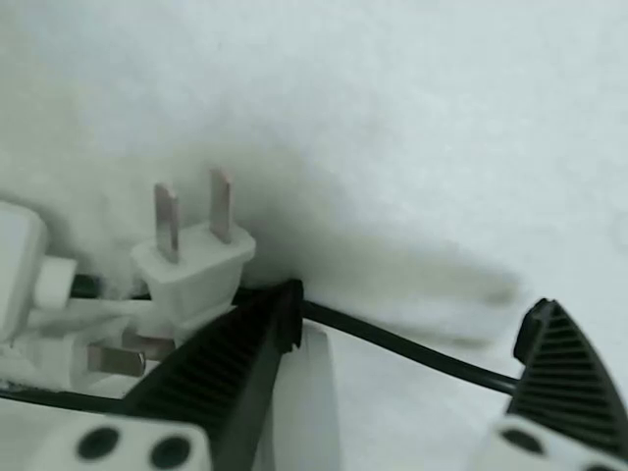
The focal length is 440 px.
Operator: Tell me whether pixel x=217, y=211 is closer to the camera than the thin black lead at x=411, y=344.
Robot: yep
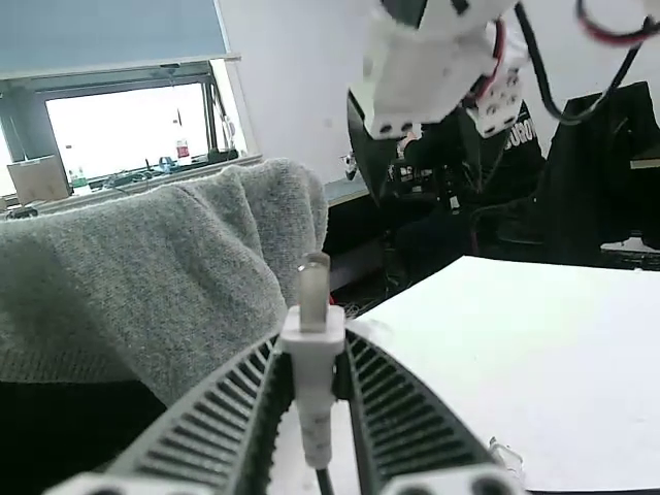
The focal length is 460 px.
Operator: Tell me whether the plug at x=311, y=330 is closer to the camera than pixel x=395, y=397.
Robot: nope
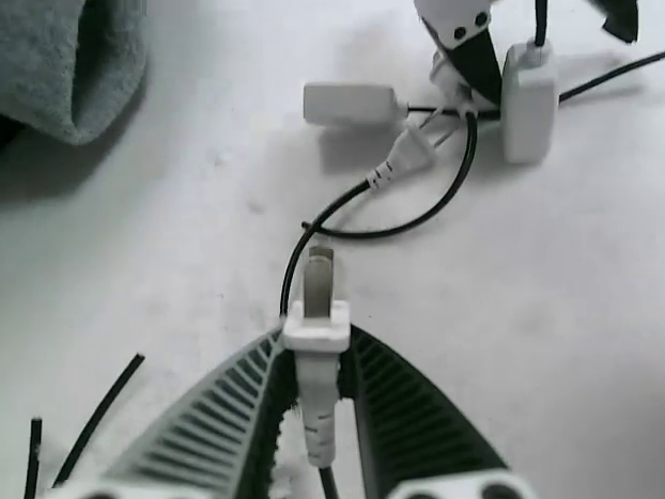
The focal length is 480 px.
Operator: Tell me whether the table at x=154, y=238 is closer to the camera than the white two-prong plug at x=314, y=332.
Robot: nope
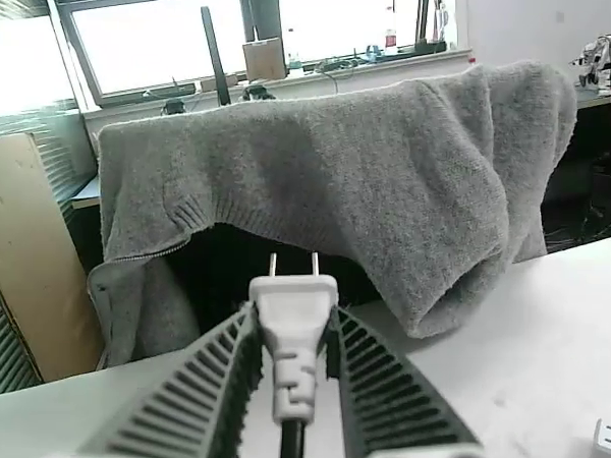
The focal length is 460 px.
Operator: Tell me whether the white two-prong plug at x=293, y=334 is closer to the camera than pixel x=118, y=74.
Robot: yep
